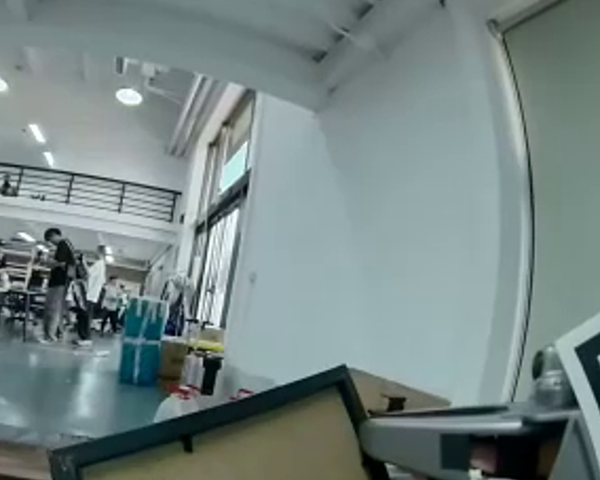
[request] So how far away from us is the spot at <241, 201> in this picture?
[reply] 435.1 cm
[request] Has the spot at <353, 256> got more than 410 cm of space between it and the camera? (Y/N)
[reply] N
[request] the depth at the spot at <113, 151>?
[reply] 595.9 cm
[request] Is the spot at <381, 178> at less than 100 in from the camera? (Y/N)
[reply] Y
